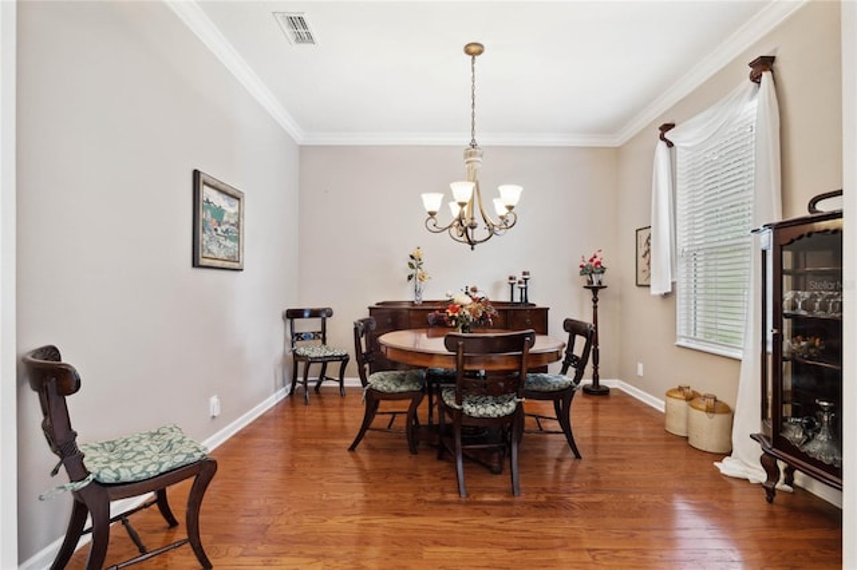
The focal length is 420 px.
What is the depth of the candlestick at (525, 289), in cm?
455.9
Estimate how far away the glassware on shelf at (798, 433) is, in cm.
210.0
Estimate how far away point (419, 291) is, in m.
4.570
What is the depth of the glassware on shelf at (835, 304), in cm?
195.0
